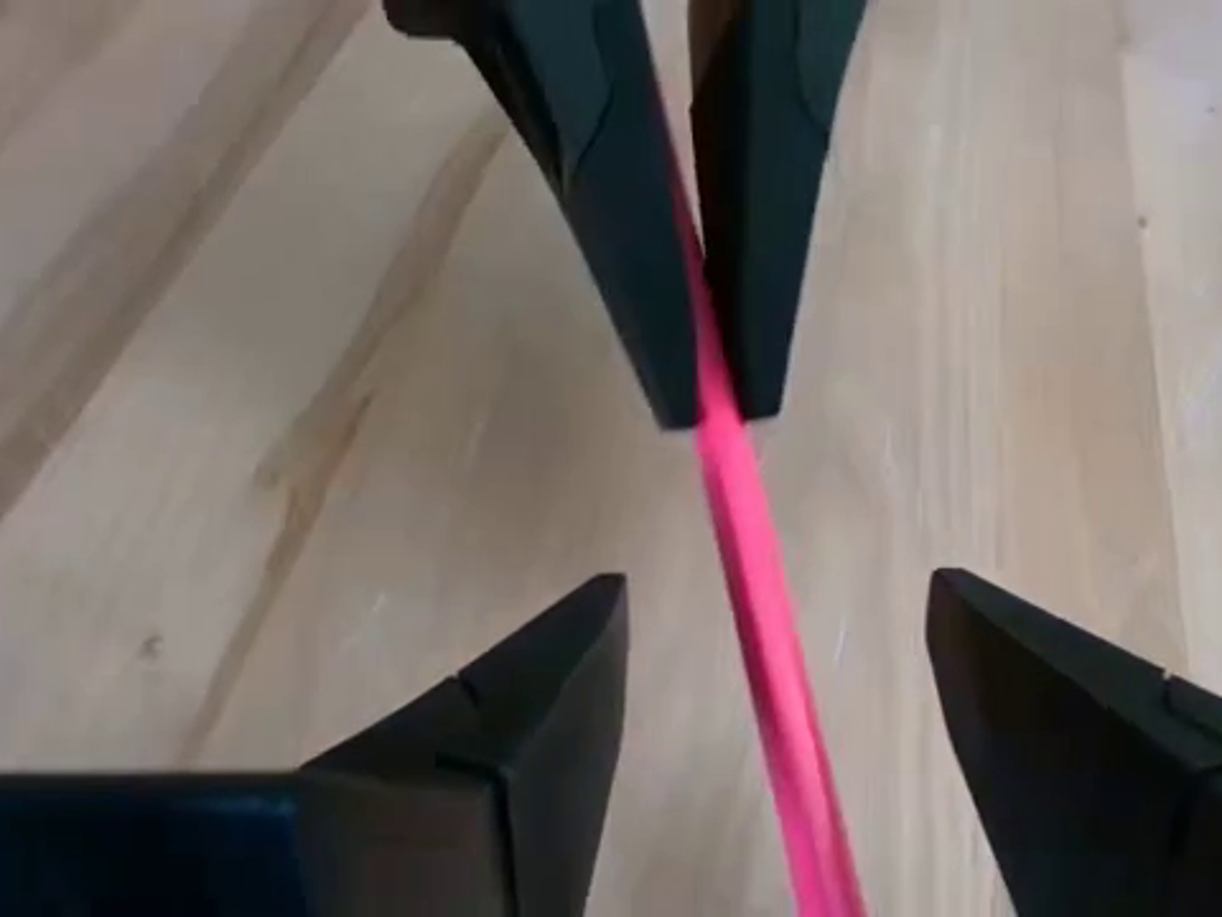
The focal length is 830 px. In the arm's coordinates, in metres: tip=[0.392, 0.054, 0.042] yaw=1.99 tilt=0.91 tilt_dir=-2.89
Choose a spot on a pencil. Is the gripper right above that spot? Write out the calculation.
Pencil: pixel (759, 599)
Where the gripper would land: (693, 702)
Gap right in the picture ≈ -0.006 m, after correcting for the viewing angle (in raw pixels, the point is right of the landing spot)
Gap up in the picture ≈ -0.005 m, after correcting for the viewing angle (in raw pixels, the point is above the landing spot)
Picture right, in the arm's axes = (cos(yaw), sin(yaw)) = (cos(1.99), sin(1.99)) = (-0.407, 0.913)
Picture up, in the arm's axes = (-sin(yaw), cos(yaw)) = (-0.913, -0.407)
Move = gap right * picture right + gap up * picture up = -0.006 * (-0.407, 0.913) + (-0.005) * (-0.913, -0.407) = (0.007, -0.003) m
Target = tip + move = (0.392, 0.054) + (0.007, -0.003) = (0.399, 0.051) m
Length of the move = sqrt(0.007^2 + (-0.003)^2) = 0.008 m
Lined up (within 0.02 m)? 0.008 < 0.02, so yes
